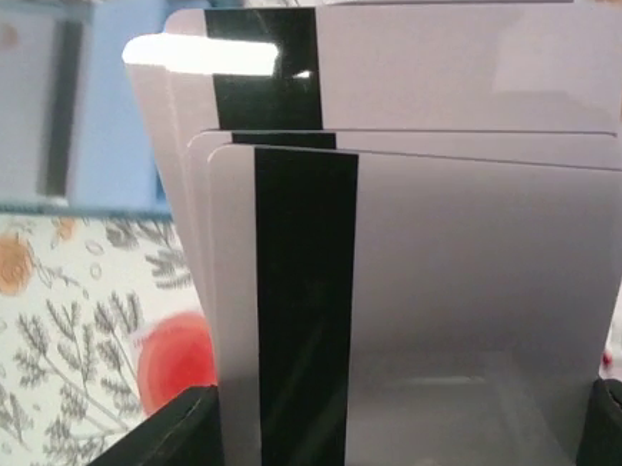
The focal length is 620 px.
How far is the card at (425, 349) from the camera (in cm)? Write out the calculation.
Physical size ≈ 5.3 cm
Edges: (216, 337), (600, 360)
Size in the image = sqrt((600 - 216)^2 + (360 - 337)^2) = 385 px
Depth = focal length * physical size / size in the image = 620 * 5.3 / 385 = 8.5 cm
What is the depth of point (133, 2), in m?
0.269
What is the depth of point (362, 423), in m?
0.089
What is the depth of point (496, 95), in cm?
7.4
